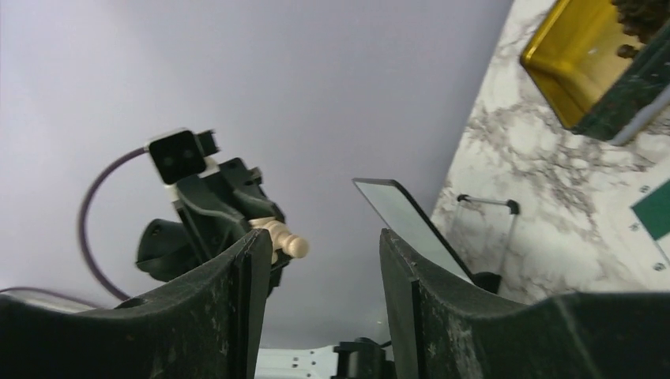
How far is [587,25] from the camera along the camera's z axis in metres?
0.39

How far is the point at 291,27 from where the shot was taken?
0.65 metres

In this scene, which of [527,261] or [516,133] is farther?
[516,133]

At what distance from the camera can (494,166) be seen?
0.52 metres

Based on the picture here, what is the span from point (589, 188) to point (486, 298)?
34.9cm

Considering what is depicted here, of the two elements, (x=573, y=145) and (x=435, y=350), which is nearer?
(x=435, y=350)

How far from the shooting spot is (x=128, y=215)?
2.411 feet

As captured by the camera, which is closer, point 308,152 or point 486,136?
point 486,136

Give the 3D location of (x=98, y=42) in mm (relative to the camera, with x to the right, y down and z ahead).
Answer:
(-452, -283, 642)

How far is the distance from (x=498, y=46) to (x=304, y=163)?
0.43 m

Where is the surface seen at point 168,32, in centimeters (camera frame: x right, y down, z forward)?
(-31.8, -30.1, 64.4)

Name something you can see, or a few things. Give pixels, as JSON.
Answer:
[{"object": "black-framed whiteboard", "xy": [401, 206]}]

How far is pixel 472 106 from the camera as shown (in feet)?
2.31

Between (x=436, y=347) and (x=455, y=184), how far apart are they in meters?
0.61

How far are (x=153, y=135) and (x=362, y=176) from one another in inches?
17.26

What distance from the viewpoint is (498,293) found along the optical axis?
1.435ft

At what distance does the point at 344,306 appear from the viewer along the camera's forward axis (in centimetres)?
82.8

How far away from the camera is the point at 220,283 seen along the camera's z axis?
0.09m
